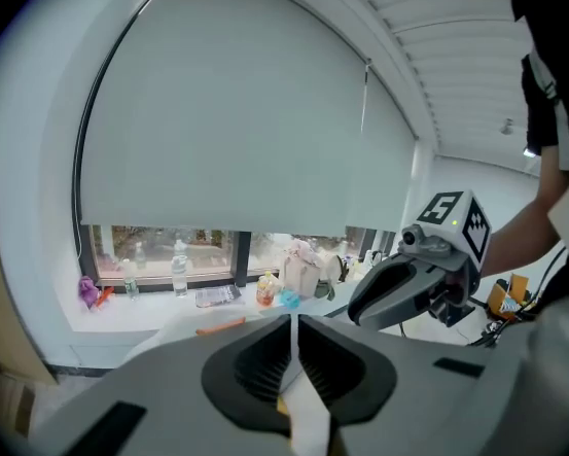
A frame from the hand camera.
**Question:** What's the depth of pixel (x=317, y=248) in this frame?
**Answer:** Approximately 1.647 m

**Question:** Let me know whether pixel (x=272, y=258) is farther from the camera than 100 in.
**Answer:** No

